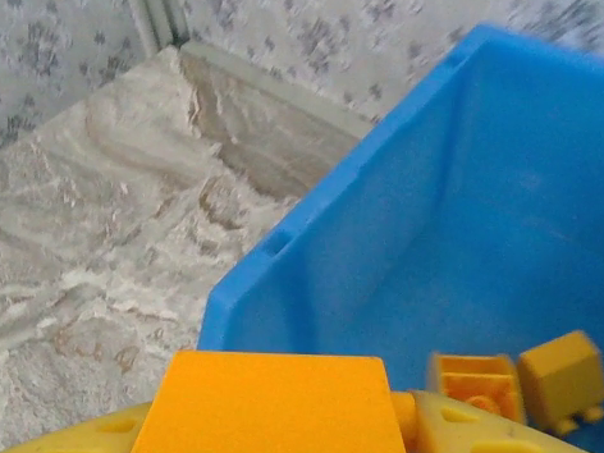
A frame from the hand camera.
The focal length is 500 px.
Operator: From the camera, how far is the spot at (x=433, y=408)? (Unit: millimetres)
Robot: 84 millimetres
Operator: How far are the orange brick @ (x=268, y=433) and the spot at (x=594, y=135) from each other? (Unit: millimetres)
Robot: 248 millimetres
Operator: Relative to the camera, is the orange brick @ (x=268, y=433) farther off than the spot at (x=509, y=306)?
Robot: no
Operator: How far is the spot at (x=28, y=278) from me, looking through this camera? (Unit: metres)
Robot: 0.320 metres
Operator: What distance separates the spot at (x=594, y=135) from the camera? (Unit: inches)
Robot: 10.0 inches
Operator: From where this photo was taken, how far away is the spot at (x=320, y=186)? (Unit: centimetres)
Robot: 20.1 centimetres
